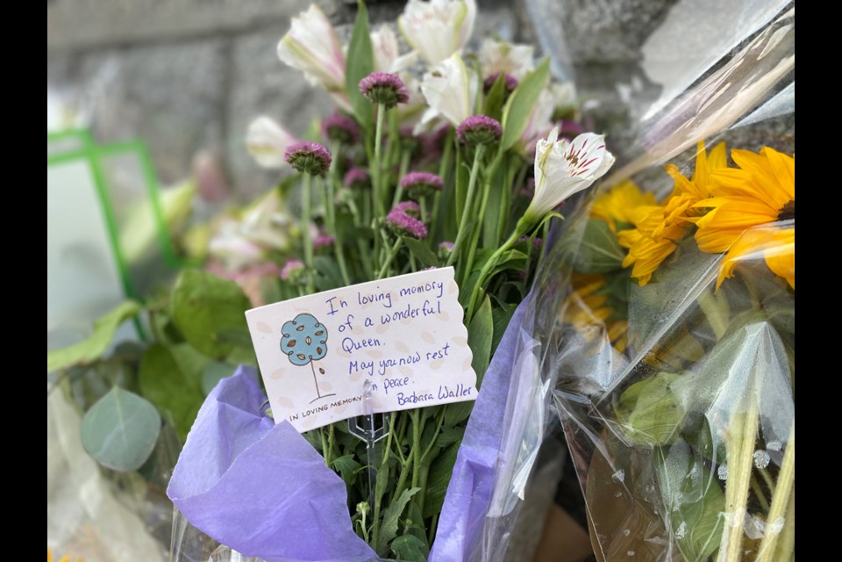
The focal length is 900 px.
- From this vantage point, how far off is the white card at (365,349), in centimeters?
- Somewhere near 43.3 centimetres.
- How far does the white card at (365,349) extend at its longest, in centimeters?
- I make the white card at (365,349) about 10.1 centimetres.
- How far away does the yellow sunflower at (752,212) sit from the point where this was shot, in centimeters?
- Around 40.9 centimetres.
